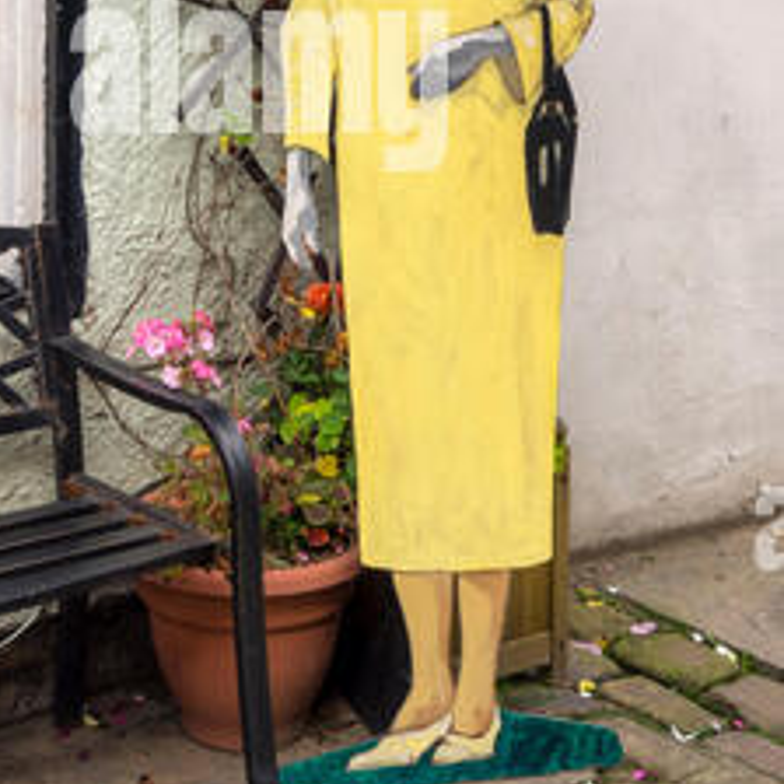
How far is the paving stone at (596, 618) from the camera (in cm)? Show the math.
Edge pixels: (570, 618), (630, 618)
Physical span ≈ 14.5 cm
Span in pixels = 630 - 570 = 60 px
Focal length ≈ 2230 px
Distance from the camera = focal length · physical span / span in pixels = 2230 · 14.5 / 60 = 538.9 cm
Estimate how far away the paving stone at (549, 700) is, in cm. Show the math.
Edge pixels: (501, 696), (604, 706)
Physical span ≈ 22.9 cm
Span in pixels = √((604 - 501)² + (706 - 696)²) = 103 px
Distance from the camera = focal length · physical span / span in pixels = 2230 · 22.9 / 103 = 495.8 cm
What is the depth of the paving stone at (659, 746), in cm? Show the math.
Edge pixels: (596, 719), (707, 760)
Physical span ≈ 25.3 cm
Span in pixels = √((707 - 596)² + (760 - 719)²) = 118 px
Distance from the camera = focal length · physical span / span in pixels = 2230 · 25.3 / 118 = 478.1 cm
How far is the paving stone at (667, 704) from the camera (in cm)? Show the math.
Edge pixels: (610, 679), (710, 734)
Physical span ≈ 25.5 cm
Span in pixels = √((710 - 610)² + (734 - 679)²) = 114 px
Distance from the camera = focal length · physical span / span in pixels = 2230 · 25.5 / 114 = 498.8 cm
